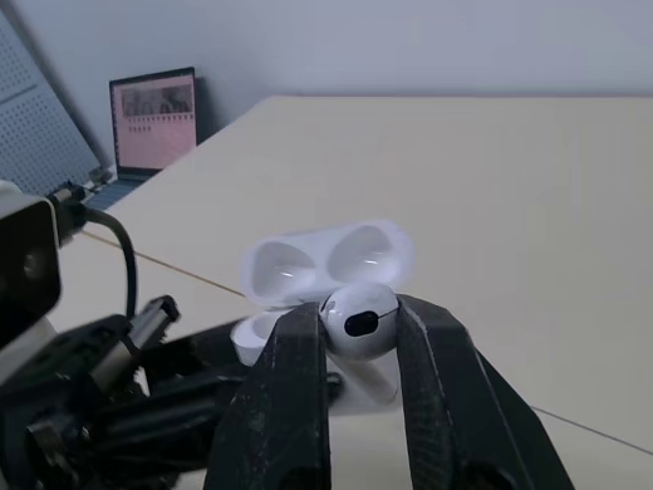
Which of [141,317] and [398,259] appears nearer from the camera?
[398,259]

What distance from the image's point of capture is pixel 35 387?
13.9cm

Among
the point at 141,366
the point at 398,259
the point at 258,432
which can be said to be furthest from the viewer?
the point at 141,366

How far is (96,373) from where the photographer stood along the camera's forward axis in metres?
0.148

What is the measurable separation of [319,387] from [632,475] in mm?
233

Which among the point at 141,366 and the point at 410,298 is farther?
the point at 141,366

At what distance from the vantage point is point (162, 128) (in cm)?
100.3

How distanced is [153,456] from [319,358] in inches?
3.42

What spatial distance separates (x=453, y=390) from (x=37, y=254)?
136mm

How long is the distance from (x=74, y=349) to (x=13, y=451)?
3.4cm

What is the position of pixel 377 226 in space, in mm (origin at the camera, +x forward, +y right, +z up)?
(120, 12, 4)

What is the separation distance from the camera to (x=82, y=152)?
4.197 feet

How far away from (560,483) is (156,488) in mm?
127

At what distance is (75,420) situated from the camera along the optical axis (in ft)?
0.449

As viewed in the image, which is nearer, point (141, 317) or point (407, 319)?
point (407, 319)

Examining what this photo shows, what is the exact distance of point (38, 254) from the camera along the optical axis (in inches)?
5.87

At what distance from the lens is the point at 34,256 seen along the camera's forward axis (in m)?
0.147

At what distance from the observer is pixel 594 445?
241mm

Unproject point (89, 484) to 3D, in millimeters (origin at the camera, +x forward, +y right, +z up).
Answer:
(138, -70, -71)

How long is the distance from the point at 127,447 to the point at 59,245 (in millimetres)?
76

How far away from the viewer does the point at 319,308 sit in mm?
98

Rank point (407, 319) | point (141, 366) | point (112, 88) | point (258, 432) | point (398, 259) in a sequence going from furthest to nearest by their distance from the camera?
point (112, 88), point (141, 366), point (398, 259), point (407, 319), point (258, 432)

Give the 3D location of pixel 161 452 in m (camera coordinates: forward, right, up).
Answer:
(0.133, -0.046, -0.058)
